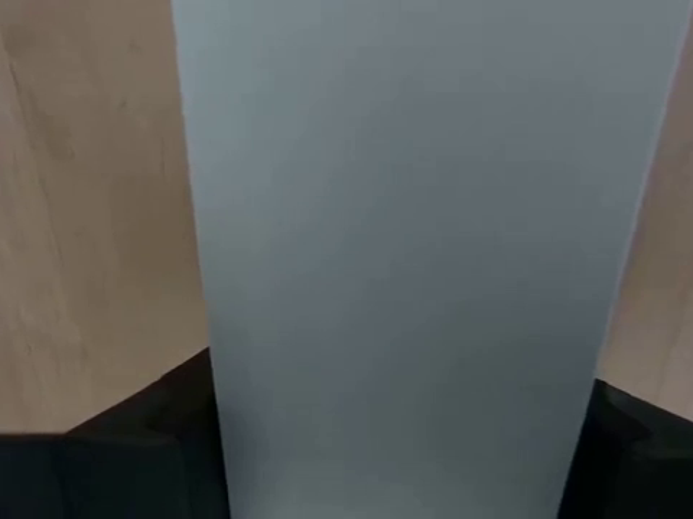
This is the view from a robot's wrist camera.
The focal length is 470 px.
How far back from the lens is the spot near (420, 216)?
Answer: 2.3 inches
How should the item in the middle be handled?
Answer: Handle it gently by its side edges to avoid marking its smooth surface.
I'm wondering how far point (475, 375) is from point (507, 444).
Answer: 0.5 inches
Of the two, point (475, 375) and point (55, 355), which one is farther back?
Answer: point (55, 355)
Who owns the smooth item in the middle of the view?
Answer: Can't tell from the photo.
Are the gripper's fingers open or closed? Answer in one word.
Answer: Open
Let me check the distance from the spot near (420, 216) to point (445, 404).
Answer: 1.1 inches
